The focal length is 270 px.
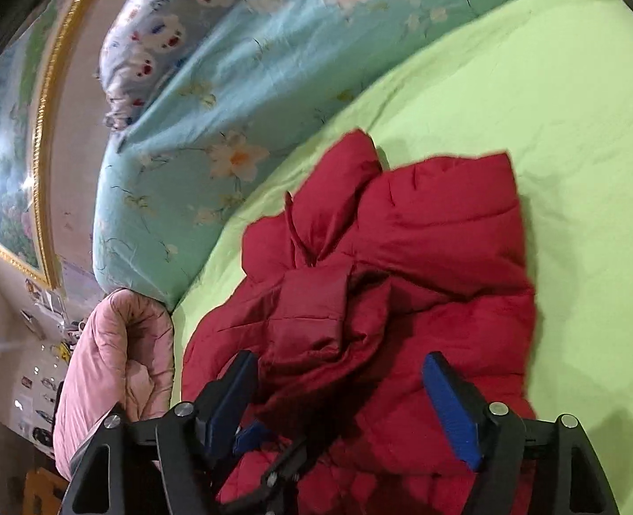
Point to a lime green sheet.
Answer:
(553,109)

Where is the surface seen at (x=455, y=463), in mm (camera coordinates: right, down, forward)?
(65, 97, 90)

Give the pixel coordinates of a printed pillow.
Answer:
(154, 57)

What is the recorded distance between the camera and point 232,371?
9.2 centimetres

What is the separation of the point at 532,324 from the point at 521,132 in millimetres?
166

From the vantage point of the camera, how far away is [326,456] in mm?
144

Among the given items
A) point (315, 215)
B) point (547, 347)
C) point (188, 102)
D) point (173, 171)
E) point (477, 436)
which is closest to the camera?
point (477, 436)

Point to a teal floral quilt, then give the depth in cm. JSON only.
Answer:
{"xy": [176, 154], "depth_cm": 41.2}

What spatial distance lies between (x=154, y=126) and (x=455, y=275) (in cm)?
50.3

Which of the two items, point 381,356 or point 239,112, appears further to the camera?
point 239,112

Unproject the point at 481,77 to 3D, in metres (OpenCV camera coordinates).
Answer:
(0.179, -0.211, 0.219)

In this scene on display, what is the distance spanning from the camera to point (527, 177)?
15.5 cm

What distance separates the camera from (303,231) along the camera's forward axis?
1.019 ft

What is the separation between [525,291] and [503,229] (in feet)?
0.12

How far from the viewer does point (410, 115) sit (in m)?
0.30

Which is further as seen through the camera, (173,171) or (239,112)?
(173,171)

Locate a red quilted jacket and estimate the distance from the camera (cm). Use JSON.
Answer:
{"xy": [443, 252], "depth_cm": 13.8}

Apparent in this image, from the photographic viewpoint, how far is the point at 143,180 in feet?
1.46

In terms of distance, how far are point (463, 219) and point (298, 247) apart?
0.690 feet

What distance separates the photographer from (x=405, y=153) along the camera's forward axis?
11.11 inches

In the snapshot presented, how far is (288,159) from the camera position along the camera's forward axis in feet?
1.46

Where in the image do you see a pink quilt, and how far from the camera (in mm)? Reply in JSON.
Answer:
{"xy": [109, 354], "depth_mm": 577}
